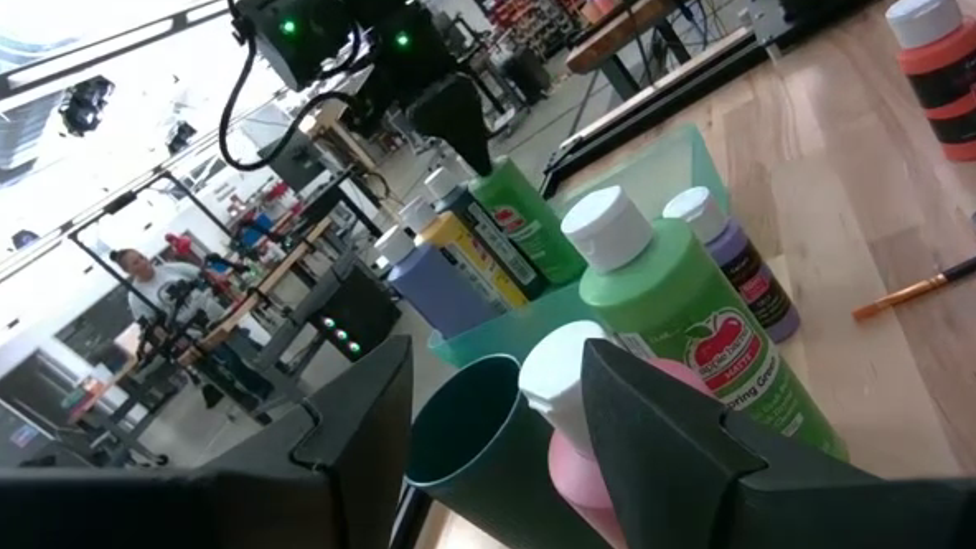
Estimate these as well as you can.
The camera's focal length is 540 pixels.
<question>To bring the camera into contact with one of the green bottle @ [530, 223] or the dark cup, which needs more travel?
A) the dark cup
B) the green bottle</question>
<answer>B</answer>
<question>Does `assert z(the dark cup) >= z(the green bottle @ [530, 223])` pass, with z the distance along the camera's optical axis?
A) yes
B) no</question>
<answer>B</answer>
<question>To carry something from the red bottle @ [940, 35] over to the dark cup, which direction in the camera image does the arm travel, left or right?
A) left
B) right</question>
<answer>A</answer>
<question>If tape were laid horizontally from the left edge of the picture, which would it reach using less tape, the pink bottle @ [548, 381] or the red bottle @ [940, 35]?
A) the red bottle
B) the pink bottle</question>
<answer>B</answer>
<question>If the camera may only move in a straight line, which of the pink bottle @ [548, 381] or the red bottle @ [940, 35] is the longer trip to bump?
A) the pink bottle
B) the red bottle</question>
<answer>B</answer>
